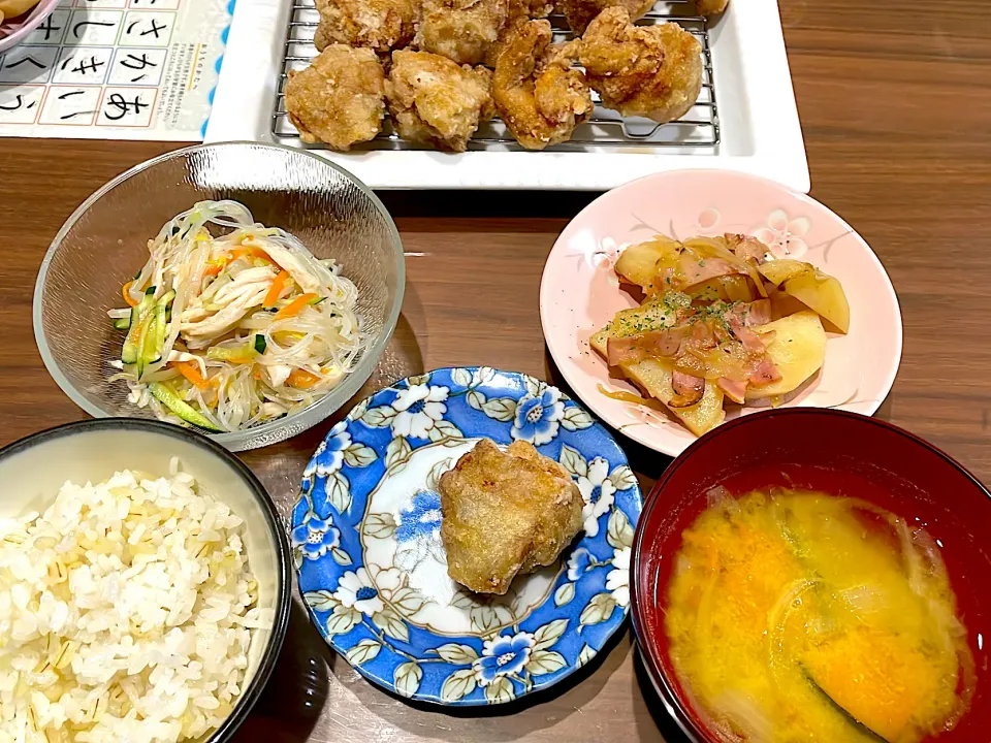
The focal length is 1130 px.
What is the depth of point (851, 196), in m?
0.55
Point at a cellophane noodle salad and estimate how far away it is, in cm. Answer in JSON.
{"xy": [234, 323], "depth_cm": 46.8}
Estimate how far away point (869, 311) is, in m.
0.48
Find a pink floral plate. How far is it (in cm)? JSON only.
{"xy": [713, 214], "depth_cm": 50.8}
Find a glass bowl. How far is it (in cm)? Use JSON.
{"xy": [173, 192], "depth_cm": 50.0}
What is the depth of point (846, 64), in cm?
59.7
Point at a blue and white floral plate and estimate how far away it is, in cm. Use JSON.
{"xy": [407, 555], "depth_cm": 44.0}
